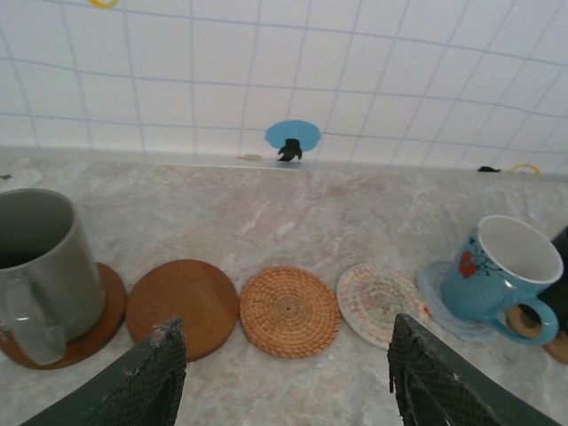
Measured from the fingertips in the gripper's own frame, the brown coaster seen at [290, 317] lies 6 mm to the right, 187 mm down and 201 mm forward.
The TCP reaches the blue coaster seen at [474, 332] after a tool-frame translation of 208 mm to the right, 216 mm down and 208 mm forward.
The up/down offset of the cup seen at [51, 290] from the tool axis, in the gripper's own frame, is 90 mm down.
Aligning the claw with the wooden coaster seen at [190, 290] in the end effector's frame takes 98 mm to the left and 161 mm down.
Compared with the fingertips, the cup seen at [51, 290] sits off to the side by 169 mm to the left.
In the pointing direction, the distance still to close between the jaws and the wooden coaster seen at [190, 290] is 211 mm.
